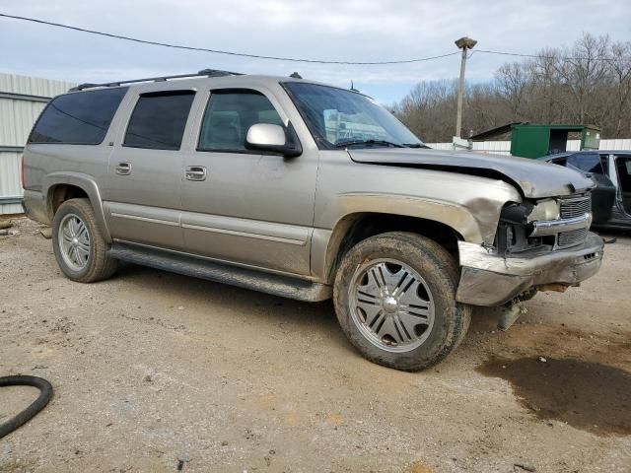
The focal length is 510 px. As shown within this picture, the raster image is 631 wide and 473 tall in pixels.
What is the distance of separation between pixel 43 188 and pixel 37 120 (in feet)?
2.86

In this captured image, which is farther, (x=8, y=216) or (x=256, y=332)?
(x=8, y=216)

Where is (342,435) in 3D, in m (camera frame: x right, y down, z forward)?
(0.14, 1.03, 2.67)

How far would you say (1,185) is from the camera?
10.6 m

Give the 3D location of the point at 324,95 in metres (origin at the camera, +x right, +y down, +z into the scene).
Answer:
(0.08, -1.15, 4.18)

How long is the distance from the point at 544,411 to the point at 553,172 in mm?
1513

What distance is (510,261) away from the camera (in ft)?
9.66

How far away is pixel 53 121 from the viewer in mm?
5602

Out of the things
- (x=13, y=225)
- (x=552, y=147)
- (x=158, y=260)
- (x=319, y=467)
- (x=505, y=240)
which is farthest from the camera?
(x=552, y=147)

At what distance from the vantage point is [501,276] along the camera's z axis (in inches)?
116

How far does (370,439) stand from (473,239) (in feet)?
4.12

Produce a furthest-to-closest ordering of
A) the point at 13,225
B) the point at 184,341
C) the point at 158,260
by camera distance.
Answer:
the point at 13,225, the point at 158,260, the point at 184,341

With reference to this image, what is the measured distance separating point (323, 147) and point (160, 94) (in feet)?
6.31

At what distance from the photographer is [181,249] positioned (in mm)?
4453

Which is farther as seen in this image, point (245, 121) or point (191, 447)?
point (245, 121)

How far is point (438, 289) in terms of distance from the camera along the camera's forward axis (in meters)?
3.16

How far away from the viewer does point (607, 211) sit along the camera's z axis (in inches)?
339

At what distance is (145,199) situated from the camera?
454cm

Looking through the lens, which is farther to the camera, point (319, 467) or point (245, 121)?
point (245, 121)

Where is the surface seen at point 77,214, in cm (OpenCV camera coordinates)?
(-242, -23, 521)

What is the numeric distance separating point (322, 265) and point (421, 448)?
144 centimetres

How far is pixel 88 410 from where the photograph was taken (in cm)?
287

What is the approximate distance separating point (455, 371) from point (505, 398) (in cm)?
43
